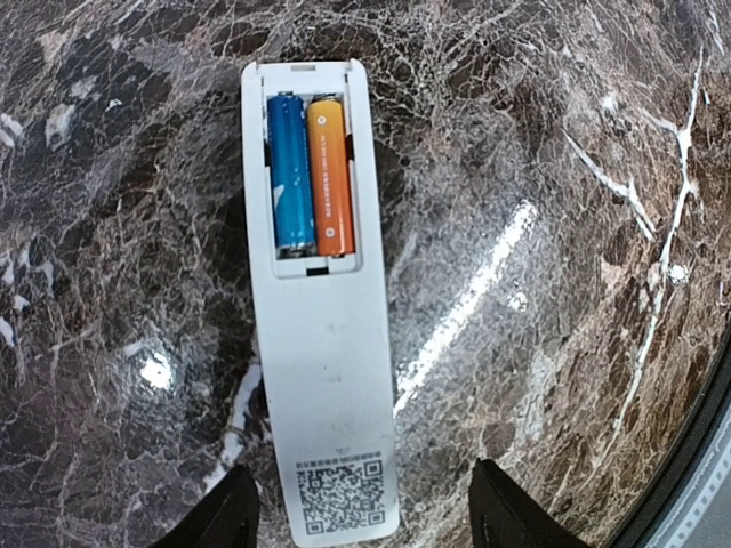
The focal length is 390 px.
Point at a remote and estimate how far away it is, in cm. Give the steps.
Location: (326, 343)
Edges: (253, 307), (386, 297)
Apparent size = √((386 − 253)² + (307 − 297)²) = 133 px
Actual size ≈ 3.5 cm
Depth = focal length × actual size ÷ apparent size = 390 × 3.5 ÷ 133 = 10.3 cm
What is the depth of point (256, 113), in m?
0.096
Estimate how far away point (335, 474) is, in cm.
10.4
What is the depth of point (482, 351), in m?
0.135
